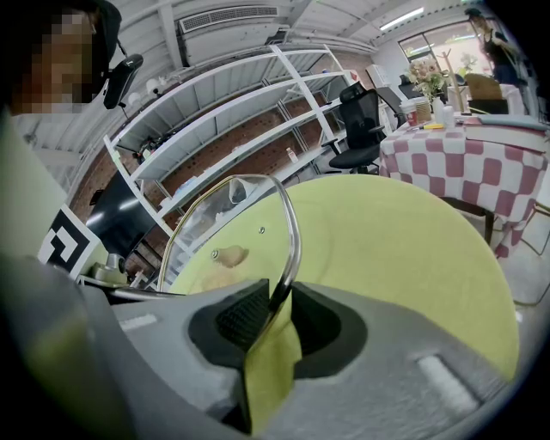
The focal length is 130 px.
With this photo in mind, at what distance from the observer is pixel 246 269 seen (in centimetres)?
18.4

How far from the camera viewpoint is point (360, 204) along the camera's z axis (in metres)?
0.17

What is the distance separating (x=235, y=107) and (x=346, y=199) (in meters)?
1.39

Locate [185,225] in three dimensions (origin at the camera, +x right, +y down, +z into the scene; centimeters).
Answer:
(-20.8, 2.4, 25.2)

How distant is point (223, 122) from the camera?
3.888ft

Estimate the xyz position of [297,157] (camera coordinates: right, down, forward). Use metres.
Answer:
(0.265, -0.787, 1.693)

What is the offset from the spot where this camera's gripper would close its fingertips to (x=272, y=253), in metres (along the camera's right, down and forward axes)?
(-0.001, 0.001, 0.070)

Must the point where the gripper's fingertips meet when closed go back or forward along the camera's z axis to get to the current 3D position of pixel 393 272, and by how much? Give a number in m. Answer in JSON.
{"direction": "back", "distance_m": 0.022}

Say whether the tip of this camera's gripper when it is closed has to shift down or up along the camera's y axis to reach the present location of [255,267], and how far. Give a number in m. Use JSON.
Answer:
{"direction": "down", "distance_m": 0.022}

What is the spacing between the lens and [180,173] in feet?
4.58

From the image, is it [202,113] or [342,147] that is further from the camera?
[342,147]

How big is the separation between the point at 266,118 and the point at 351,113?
116.5 cm

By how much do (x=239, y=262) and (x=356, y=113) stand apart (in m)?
1.75

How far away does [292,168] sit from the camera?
131.6 cm

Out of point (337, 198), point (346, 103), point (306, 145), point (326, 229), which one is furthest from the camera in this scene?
point (306, 145)

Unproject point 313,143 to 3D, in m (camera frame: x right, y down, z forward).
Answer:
(0.588, -1.216, 2.000)

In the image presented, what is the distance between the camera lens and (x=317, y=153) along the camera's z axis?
4.505 feet

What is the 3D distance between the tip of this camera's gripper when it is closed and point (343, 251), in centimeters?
8.3

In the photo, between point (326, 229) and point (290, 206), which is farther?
point (326, 229)

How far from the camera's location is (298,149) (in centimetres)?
193.8

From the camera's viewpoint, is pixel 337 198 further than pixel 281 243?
Yes

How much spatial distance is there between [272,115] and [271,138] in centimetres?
43.3

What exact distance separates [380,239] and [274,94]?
1783 mm

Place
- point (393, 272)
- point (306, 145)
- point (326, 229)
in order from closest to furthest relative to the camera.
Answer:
point (393, 272) → point (326, 229) → point (306, 145)

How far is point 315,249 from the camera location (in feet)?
0.51

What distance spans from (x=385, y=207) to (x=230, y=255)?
0.787 feet

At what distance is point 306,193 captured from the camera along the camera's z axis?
0.29 m
